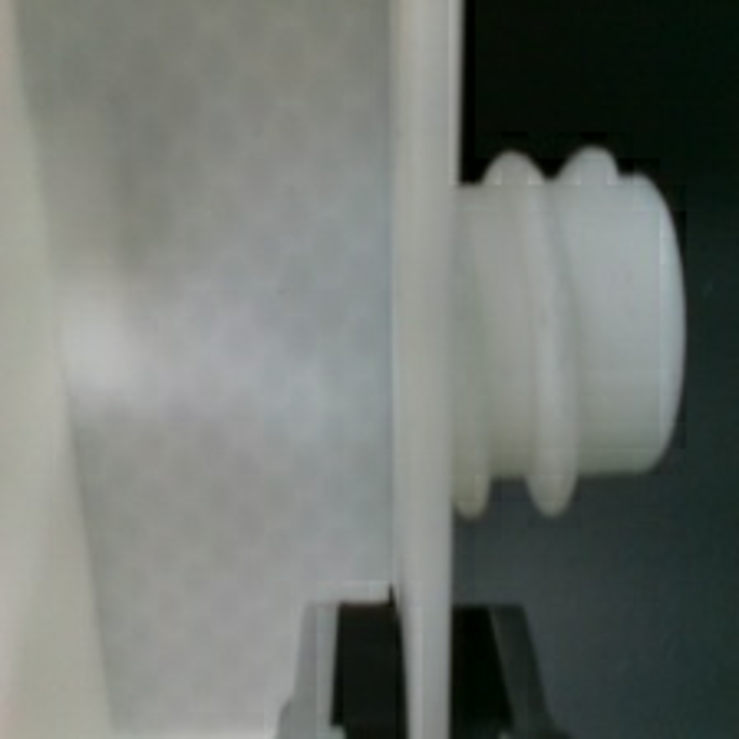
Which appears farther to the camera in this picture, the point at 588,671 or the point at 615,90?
the point at 588,671

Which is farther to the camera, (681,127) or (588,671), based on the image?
(588,671)

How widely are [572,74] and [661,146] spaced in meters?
0.019

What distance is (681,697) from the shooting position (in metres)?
0.121

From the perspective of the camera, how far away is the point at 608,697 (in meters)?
0.120

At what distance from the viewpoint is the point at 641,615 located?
0.116 m

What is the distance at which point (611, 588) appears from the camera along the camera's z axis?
115 mm

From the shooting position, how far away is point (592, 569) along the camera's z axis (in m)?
0.114

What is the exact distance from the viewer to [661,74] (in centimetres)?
9.6

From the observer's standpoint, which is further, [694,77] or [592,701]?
[592,701]

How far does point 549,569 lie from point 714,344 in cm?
4.2

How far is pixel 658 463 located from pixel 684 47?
47mm

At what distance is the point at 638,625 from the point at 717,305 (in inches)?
1.68

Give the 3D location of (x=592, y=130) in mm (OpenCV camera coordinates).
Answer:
(41, -25, 98)

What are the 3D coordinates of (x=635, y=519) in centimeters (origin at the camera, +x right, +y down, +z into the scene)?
(5.6, 1.9, 11.2)

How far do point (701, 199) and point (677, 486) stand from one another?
3.4 cm

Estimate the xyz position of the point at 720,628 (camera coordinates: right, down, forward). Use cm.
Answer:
(7.8, 3.4, 11.7)

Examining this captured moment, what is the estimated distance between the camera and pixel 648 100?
9.7 cm

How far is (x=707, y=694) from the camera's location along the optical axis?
12.1cm

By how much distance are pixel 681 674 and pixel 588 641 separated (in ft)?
0.074

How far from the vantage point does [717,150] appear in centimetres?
9.9
